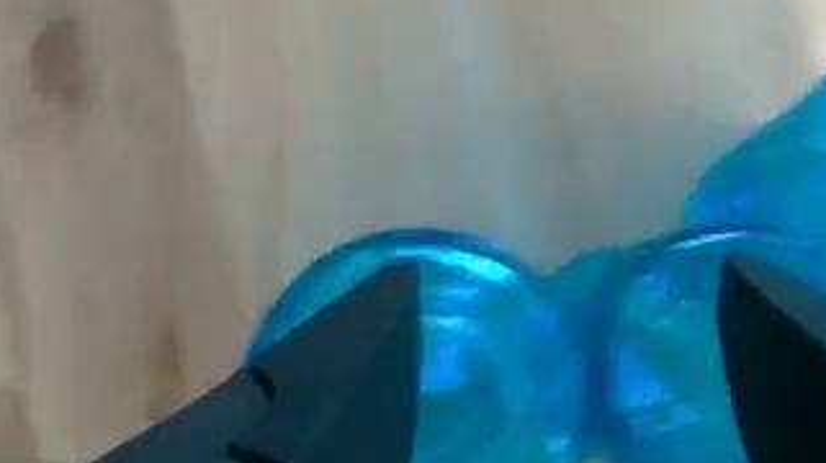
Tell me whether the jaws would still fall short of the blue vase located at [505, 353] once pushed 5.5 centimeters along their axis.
No
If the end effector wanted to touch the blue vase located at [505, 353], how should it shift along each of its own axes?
Left 0.8 centimeters, down 3.8 centimeters, forward 4.2 centimeters
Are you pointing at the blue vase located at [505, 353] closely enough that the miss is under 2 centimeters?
No
